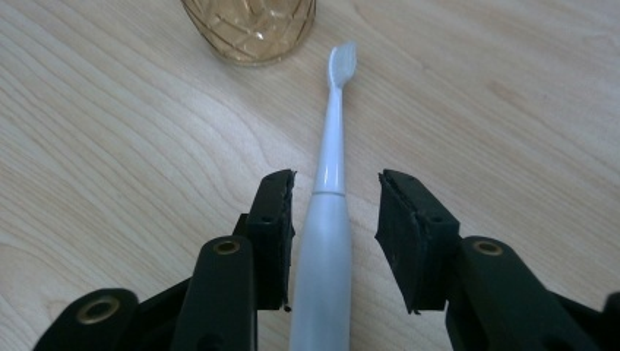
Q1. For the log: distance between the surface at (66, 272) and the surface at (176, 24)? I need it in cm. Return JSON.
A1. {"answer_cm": 15.2}

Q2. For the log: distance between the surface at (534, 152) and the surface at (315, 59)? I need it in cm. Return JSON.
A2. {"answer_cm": 12.7}

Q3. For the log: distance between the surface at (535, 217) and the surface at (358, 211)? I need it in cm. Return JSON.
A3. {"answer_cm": 8.5}

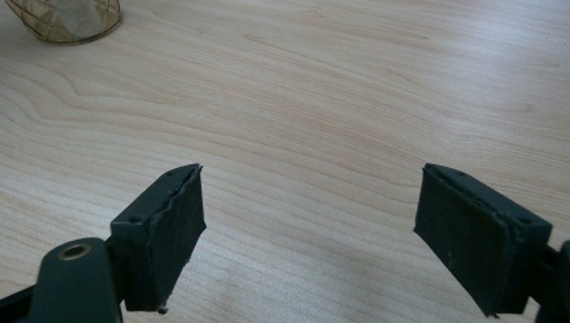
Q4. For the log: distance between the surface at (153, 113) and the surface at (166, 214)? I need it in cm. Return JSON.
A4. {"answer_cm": 13.5}

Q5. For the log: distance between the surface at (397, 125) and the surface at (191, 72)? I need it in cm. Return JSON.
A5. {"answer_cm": 14.6}

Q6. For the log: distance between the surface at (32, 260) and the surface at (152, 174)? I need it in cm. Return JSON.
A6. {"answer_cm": 6.2}

